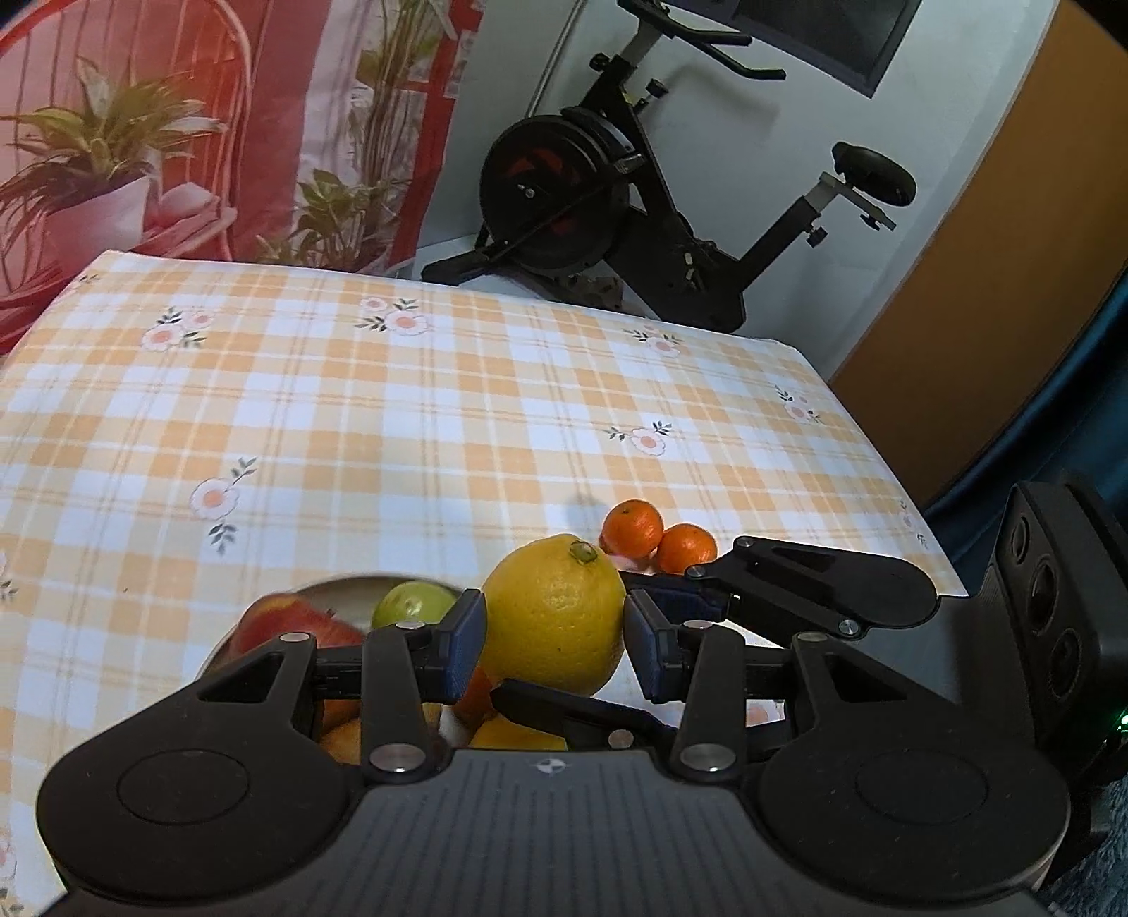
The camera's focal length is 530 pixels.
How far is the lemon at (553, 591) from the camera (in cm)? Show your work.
Real size ≈ 4.6 cm
Edge pixels: (549, 686), (556, 535)
Size in the image = √((556 - 549)² + (686 - 535)²) = 151 px
Distance = focal length × real size / size in the image = 530 × 4.6 / 151 = 16.1 cm
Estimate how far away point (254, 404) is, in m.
0.319
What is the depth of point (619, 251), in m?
1.310
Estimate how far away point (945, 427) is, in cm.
75.9
